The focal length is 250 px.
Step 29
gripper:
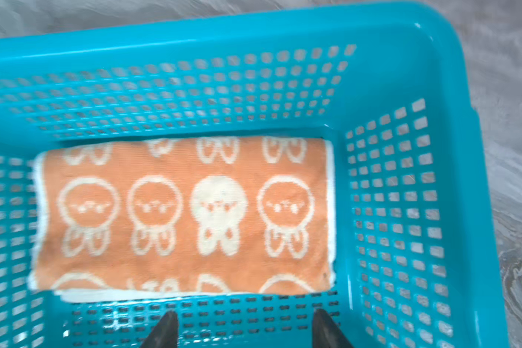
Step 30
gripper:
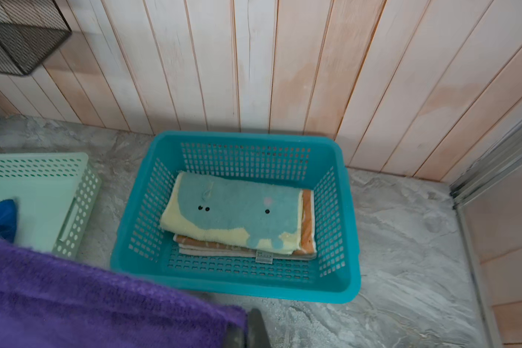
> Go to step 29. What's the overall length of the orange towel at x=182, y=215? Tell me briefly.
Looks like 0.251 m.
